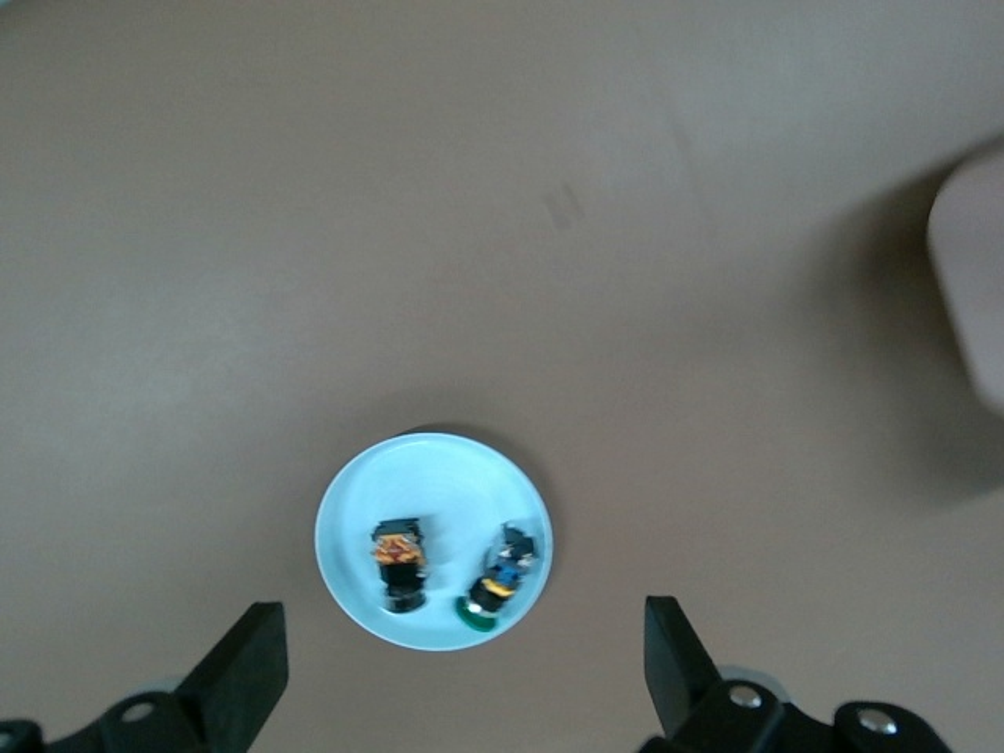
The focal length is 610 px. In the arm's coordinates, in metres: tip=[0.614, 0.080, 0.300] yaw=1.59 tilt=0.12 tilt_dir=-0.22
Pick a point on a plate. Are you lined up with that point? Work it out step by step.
Plate: at (355, 512)
Where the gripper would land: (504, 383)
Gap right in the image ≈ -0.122 m
Gap up in the image ≈ -0.103 m
Image right, in the arm's axes = (cos(yaw), sin(yaw)) = (cos(1.59), sin(1.59)) = (-0.019, 1.000)
Image up, in the arm's axes = (-sin(yaw), cos(yaw)) = (-1.000, -0.019)
Move = gap right × image right + gap up × image up = -0.122 × (-0.019, 1.000) + (-0.103) × (-1.000, -0.019) = (0.105, -0.120) m
Goal = tip + move = (0.614, 0.080) + (0.105, -0.120) = (0.719, -0.040) m
Distance to move = √(0.105² + (-0.120)²) = 0.159 m
Lined up (within 0.02 m)? 0.159 ≥ 0.02, so no
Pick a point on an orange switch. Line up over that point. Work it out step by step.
Orange switch: at (402, 560)
Where the gripper would land: (504, 383)
Gap right in the image ≈ -0.081 m
Gap up in the image ≈ -0.131 m
Image right, in the arm's axes = (cos(yaw), sin(yaw)) = (cos(1.59), sin(1.59)) = (-0.019, 1.000)
Image up, in the arm's axes = (-sin(yaw), cos(yaw)) = (-1.000, -0.019)
Move = gap right × image right + gap up × image up = -0.081 × (-0.019, 1.000) + (-0.131) × (-1.000, -0.019) = (0.133, -0.079) m
Goal = tip + move = (0.614, 0.080) + (0.133, -0.079) = (0.747, 0.001) m
Distance to move = √(0.133² + (-0.079)²) = 0.155 m
Already lined up (within 0.02 m)? 0.155 ≥ 0.02, so no
